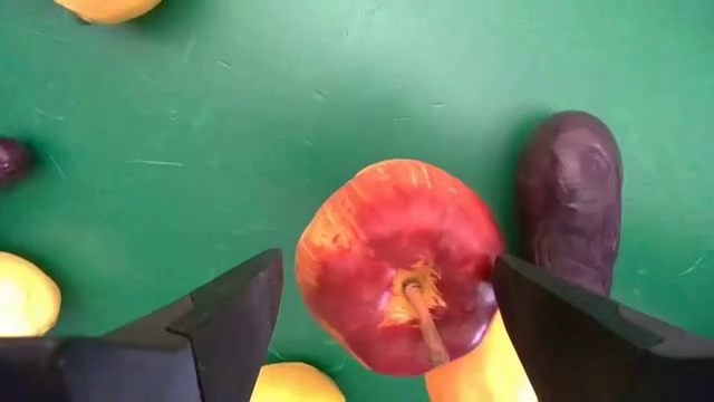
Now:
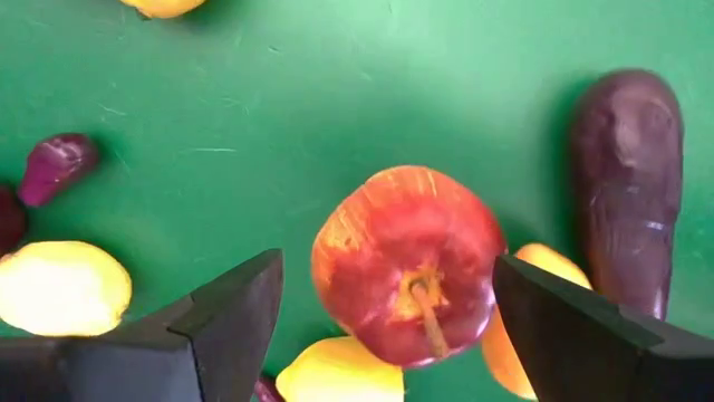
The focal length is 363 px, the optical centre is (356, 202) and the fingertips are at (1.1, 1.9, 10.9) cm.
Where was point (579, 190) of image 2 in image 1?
[524, 229]
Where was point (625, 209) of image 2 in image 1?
[566, 248]
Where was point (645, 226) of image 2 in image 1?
[585, 266]
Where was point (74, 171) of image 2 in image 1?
[1, 176]
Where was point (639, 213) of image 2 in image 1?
[580, 253]
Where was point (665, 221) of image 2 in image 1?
[604, 263]
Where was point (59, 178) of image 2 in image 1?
out of view
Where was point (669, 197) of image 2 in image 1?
[608, 240]
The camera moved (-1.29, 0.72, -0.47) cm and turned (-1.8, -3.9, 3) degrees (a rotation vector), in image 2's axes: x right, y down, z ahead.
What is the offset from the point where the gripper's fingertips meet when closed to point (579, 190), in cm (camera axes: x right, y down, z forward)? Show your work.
Same point in image 1: (524, 229)
Lens distortion: small
Corrected for the turn = (524, 229) rotated by (1.8, 3.9, -3) degrees = (556, 209)
Shift in x = 556 - 579 = -23 px
Pixels from centre = 556 - 356 = 200 px
Depth = (focal length * move right - pixels from centre * move ahead) / shift = (363 * (-1.29) - 200 * (-0.47)) / (-23) = (-468.27 - (-94)) / (-23) = -374.27 / (-23) = 16.3 cm
Right of the camera = (x - centre x) * depth / focal length = (579 - 356) * 16.3 / 363 = 10.0 cm
Down from the camera = (y - centre y) * depth / focal length = (190 - 202) * 16.3 / 363 = -0.5 cm
Offset = (right, down, depth) - fingertips = (10.0, -0.5, 16.3) - (1.1, 1.9, 10.9) = (8.9, -2.4, 5.4) cm
Between the fingers? no
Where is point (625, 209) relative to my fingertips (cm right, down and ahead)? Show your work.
Same point in image 1: (566, 248)
Lens distortion: small
Corrected for the turn = (566, 248) rotated by (1.8, 3.9, -3) degrees = (602, 226)
Shift in x = 602 - 625 = -23 px
Pixels from centre = 602 - 356 = 246 px
Depth = (focal length * move right - pixels from centre * move ahead) / shift = (363 * (-1.29) - 246 * (-0.47)) / (-23) = (-468.27 - (-115.62)) / (-23) = -352.65 / (-23) = 15.3 cm
Right of the camera: about 11.5 cm
Down from the camera: about 0.3 cm
Offset = (right, down, depth) - fingertips = (11.5, 0.3, 15.3) - (1.1, 1.9, 10.9) = (10.4, -1.6, 4.4) cm
Between the fingers? no
